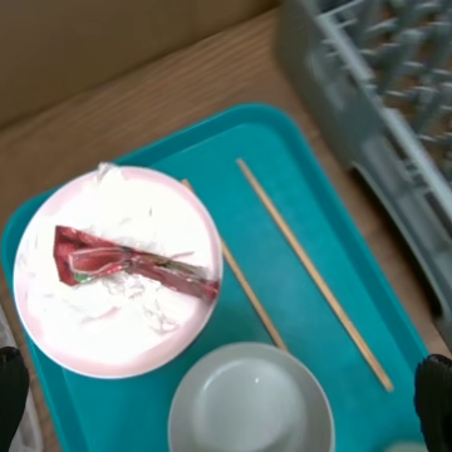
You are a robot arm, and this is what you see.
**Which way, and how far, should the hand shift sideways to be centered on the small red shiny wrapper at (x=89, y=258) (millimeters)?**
105 millimeters left.

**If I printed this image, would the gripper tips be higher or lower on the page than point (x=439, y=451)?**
Higher.

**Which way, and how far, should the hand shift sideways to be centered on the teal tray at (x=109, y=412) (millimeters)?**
97 millimeters left.

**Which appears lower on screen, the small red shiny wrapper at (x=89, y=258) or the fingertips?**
The fingertips.

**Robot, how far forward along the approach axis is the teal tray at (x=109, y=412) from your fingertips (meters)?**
0.172 meters.

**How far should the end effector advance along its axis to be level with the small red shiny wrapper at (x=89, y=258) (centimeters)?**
20.7 centimeters.

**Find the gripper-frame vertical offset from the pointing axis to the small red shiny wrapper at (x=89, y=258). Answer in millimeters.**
91 millimeters down.

